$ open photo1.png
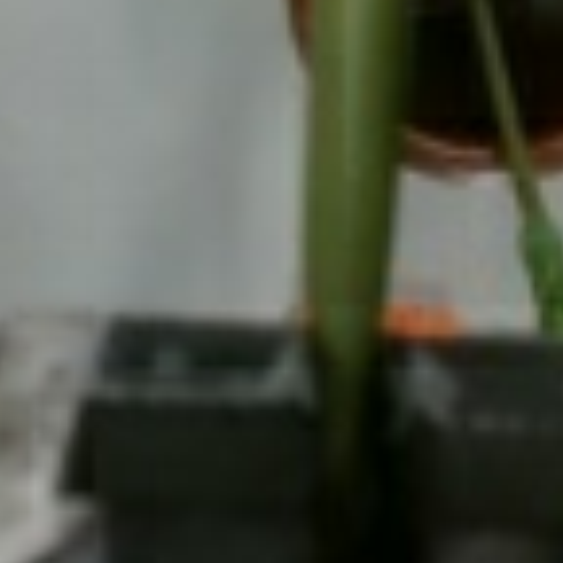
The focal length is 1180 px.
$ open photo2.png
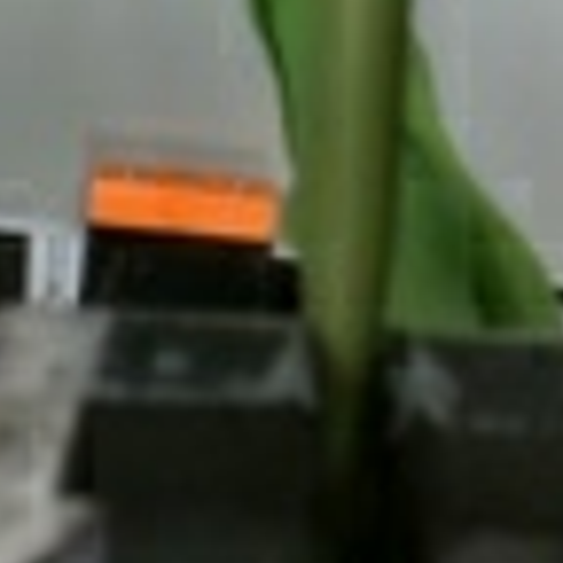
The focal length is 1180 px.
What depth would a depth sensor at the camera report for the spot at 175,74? 35.9 cm
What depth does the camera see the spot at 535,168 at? 37.0 cm
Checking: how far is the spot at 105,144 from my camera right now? 36.7 cm
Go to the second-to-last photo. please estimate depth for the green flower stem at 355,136 6.6 cm
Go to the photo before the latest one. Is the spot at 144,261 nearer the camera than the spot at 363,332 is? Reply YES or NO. NO
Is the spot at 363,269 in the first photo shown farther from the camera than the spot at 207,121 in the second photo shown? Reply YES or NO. NO
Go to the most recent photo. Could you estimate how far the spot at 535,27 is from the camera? 35.1 cm
